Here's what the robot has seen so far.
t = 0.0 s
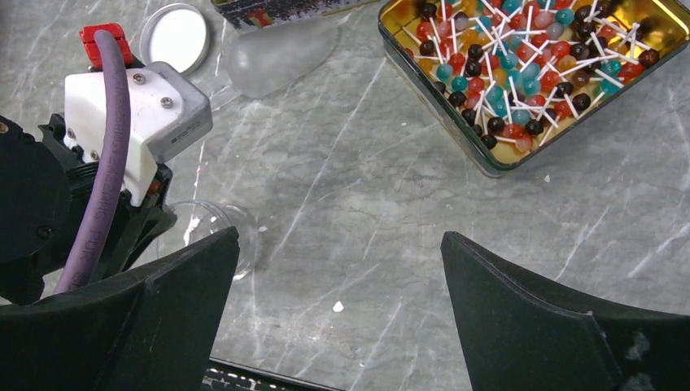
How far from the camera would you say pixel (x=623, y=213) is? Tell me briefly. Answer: Pixel (x=623, y=213) has a depth from the camera of 287 millimetres.
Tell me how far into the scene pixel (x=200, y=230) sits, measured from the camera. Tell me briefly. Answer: From the lens, pixel (x=200, y=230) is about 368 millimetres away.
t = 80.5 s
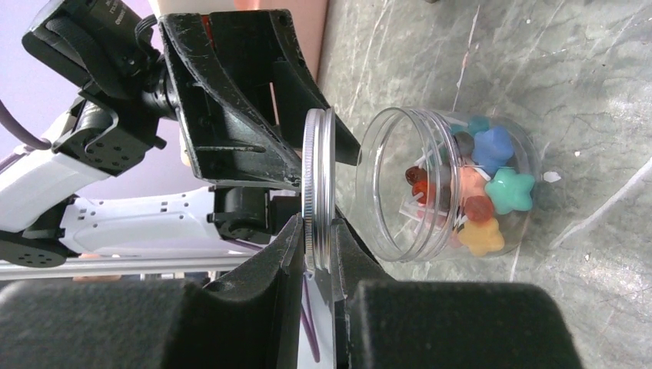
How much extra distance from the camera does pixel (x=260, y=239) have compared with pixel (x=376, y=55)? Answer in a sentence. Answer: How much farther pixel (x=260, y=239) is than pixel (x=376, y=55) from the camera: 131 millimetres.
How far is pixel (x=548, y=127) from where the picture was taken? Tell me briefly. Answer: Along the camera's viewing axis, pixel (x=548, y=127) is 157 millimetres out.
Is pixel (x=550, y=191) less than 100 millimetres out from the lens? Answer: No
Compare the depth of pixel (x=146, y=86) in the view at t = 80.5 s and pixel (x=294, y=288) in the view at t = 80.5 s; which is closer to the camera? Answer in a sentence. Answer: Comparing pixel (x=146, y=86) in the view at t = 80.5 s with pixel (x=294, y=288) in the view at t = 80.5 s, the nearer to the camera is pixel (x=294, y=288) in the view at t = 80.5 s.
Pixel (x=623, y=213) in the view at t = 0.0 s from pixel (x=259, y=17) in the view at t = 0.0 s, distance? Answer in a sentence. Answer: The 3D distance between pixel (x=623, y=213) in the view at t = 0.0 s and pixel (x=259, y=17) in the view at t = 0.0 s comes to 376 millimetres.
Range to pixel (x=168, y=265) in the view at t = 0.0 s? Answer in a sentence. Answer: Looking through the camera, pixel (x=168, y=265) in the view at t = 0.0 s is about 100 millimetres away.
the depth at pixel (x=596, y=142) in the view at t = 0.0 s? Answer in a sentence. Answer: The range from the camera to pixel (x=596, y=142) in the view at t = 0.0 s is 297 millimetres.
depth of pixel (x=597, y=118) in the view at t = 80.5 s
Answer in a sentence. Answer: Measured from the camera, pixel (x=597, y=118) in the view at t = 80.5 s is 136 millimetres away.
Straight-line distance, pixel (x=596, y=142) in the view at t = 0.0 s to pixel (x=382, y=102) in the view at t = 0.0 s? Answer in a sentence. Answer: Measured point to point, pixel (x=596, y=142) in the view at t = 0.0 s and pixel (x=382, y=102) in the view at t = 0.0 s are 189 millimetres apart.
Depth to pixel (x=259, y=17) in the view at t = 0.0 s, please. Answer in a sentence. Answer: The z-distance from the camera to pixel (x=259, y=17) in the view at t = 0.0 s is 354 millimetres.
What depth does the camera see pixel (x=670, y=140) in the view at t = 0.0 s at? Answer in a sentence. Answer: Seen from the camera, pixel (x=670, y=140) in the view at t = 0.0 s lies at a depth of 286 millimetres.
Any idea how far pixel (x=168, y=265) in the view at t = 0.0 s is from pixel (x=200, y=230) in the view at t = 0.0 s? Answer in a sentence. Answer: Pixel (x=168, y=265) in the view at t = 0.0 s and pixel (x=200, y=230) in the view at t = 0.0 s sit about 289 millimetres from each other.
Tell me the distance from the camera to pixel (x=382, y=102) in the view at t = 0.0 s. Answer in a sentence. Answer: Relative to the camera, pixel (x=382, y=102) in the view at t = 0.0 s sits at a depth of 341 millimetres.
